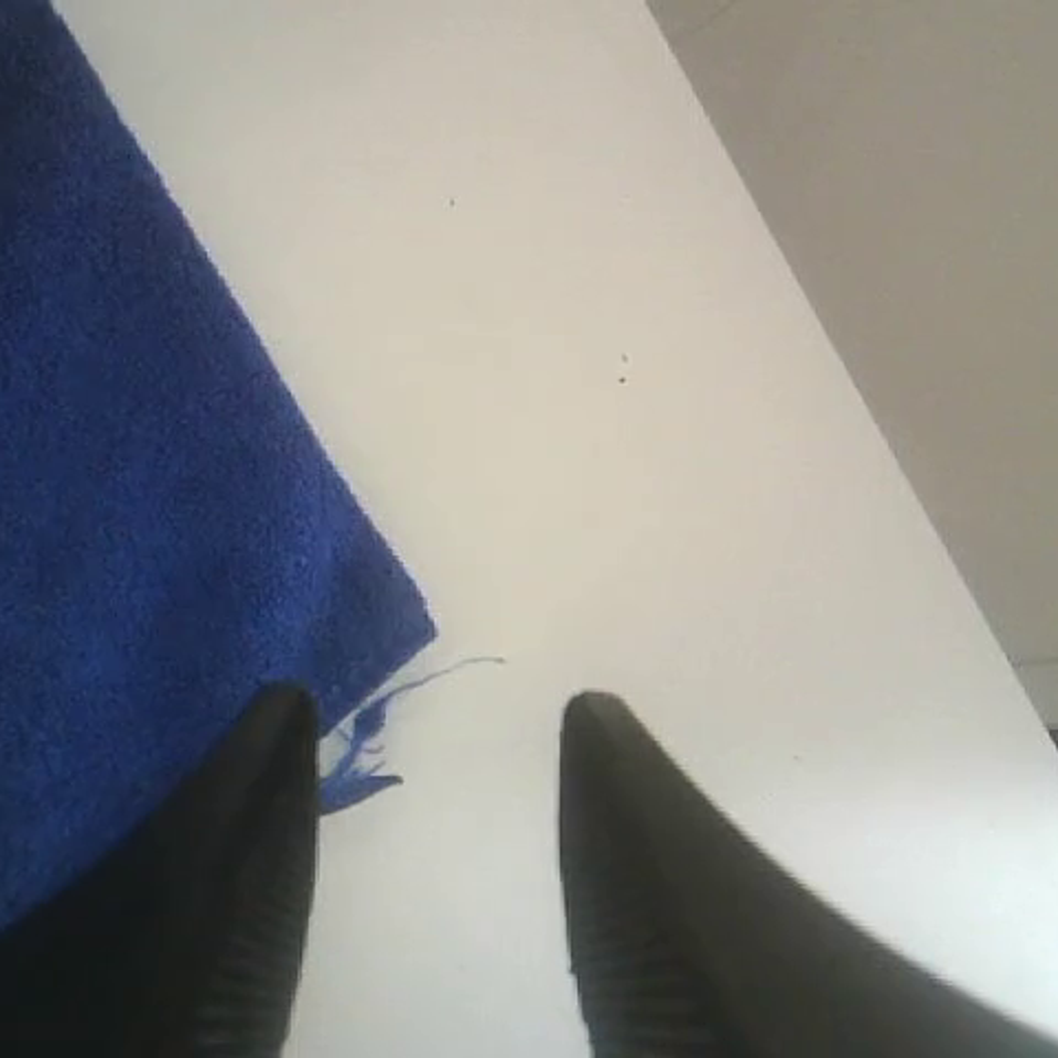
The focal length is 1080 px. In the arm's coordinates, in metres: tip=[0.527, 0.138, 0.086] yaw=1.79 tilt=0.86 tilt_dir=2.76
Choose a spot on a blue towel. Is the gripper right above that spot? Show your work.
Blue towel: at (47, 516)
Where the gripper would land: (161, 796)
Error right in the picture ≈ -0.025 m
Error up in the picture ≈ 0.044 m
Picture right, in the arm's axes = (cos(yaw), sin(yaw)) = (cos(1.79), sin(1.79)) = (-0.217, 0.976)
Picture up, in the arm's axes = (-sin(yaw), cos(yaw)) = (-0.976, -0.217)
Move = error right × picture right + error up × picture up = -0.025 × (-0.217, 0.976) + 0.044 × (-0.976, -0.217) = (-0.038, -0.034) m
Goal = tip + move = (0.527, 0.138) + (-0.038, -0.034) = (0.489, 0.104) m
Length of the move = √((-0.038)² + (-0.034)²) = 0.051 m
Lined up (within 0.02 m)? 0.051 ≥ 0.02, so no
